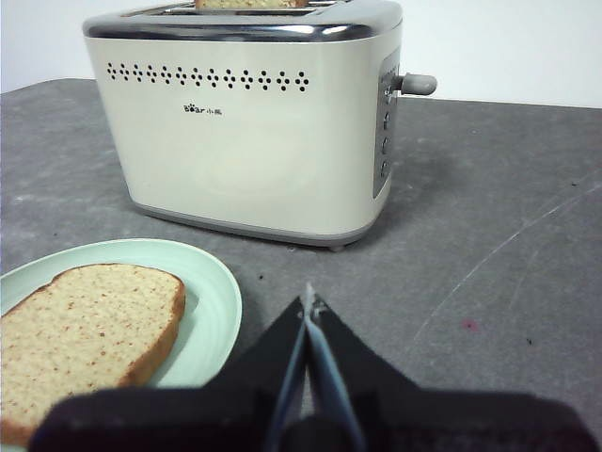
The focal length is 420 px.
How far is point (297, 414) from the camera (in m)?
0.11
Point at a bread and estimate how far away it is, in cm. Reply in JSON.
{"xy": [80, 330], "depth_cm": 26.7}
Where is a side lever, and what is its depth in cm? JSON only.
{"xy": [416, 84], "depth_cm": 35.1}
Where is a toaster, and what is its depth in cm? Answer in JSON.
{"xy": [249, 132], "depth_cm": 31.4}
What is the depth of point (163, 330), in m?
0.27
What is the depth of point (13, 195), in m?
0.48
